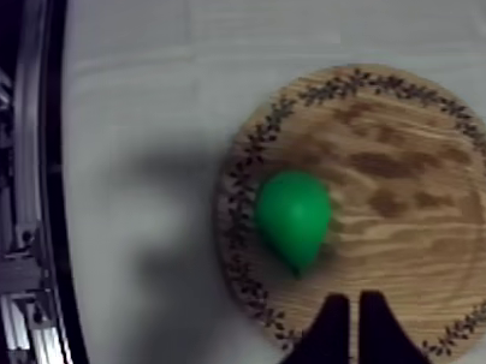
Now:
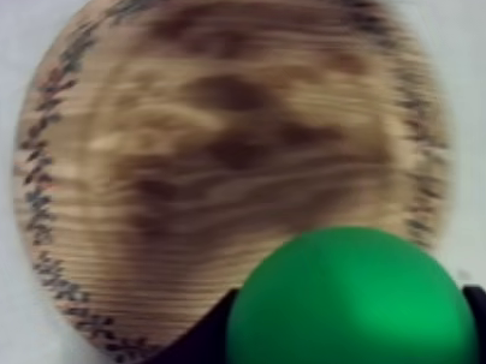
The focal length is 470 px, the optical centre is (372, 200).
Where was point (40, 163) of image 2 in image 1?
[243, 189]
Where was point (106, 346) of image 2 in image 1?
[275, 335]
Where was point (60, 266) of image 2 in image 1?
[248, 267]
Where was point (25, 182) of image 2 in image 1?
[229, 200]
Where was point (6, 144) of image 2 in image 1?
[212, 168]
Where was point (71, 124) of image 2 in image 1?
[269, 166]
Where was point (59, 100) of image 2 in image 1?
[262, 147]
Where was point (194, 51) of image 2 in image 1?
[361, 133]
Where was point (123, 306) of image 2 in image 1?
[294, 305]
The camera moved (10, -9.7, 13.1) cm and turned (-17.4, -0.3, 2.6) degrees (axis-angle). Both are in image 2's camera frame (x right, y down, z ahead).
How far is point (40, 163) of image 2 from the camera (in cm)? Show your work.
Match in image 1: (243, 189)
Lens distortion: too large to triangulate
Estimated depth ≈ 24.5 cm
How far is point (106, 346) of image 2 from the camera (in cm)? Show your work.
Match in image 1: (275, 335)
Lens distortion: too large to triangulate
Estimated depth ≈ 26.8 cm
